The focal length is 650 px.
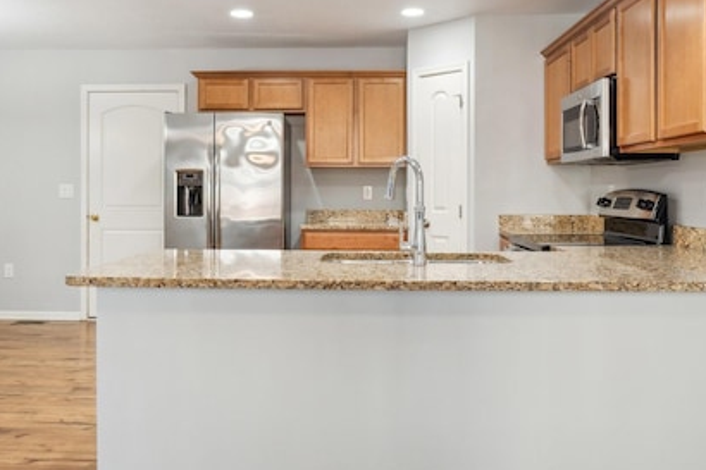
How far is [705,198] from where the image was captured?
9.64 feet

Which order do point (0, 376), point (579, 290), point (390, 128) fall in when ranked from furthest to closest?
1. point (390, 128)
2. point (0, 376)
3. point (579, 290)

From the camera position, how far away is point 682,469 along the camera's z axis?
2108 millimetres

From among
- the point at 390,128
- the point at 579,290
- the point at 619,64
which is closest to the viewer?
the point at 579,290

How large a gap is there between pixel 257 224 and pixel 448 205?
4.68 feet

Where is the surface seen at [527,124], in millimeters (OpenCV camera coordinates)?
(1195, -757, 4381)

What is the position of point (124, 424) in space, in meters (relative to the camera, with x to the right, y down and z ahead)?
(-0.76, 0.63, 2.19)

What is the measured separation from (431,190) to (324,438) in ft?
9.47

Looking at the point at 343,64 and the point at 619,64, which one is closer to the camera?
the point at 619,64

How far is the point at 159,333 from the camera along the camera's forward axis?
216cm

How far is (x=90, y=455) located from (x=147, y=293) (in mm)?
1148

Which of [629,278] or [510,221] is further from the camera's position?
[510,221]

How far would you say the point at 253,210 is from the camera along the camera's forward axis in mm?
4843

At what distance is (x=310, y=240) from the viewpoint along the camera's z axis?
16.3 feet

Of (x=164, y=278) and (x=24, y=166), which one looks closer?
(x=164, y=278)

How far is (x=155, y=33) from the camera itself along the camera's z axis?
495 cm

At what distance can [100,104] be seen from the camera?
5.55 m

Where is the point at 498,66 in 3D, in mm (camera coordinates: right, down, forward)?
(998, -1160, 4374)

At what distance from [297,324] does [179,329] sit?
1.27 feet

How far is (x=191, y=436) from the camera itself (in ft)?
7.16

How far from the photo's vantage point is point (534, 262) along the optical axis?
2444mm

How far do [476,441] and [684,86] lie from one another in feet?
4.90

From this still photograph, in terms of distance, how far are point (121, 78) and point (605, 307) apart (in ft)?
15.6
